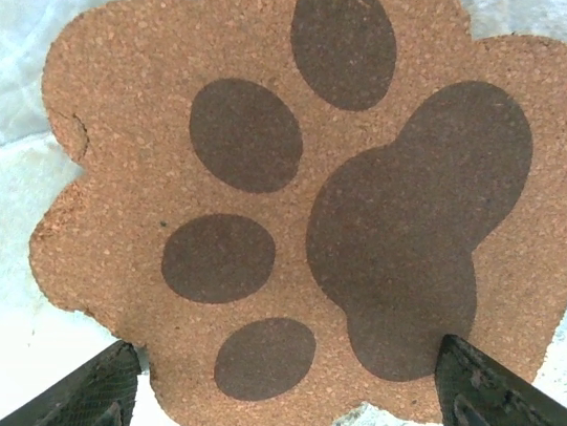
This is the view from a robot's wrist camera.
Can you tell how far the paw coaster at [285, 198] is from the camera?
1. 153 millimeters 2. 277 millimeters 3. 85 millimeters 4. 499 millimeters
3
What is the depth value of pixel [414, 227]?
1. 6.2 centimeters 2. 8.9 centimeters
2
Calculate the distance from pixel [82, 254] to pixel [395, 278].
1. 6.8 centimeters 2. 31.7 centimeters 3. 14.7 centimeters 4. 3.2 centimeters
1
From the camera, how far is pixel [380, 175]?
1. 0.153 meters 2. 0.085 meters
2
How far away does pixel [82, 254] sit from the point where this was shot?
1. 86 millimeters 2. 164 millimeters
1
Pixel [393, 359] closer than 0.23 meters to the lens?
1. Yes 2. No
1
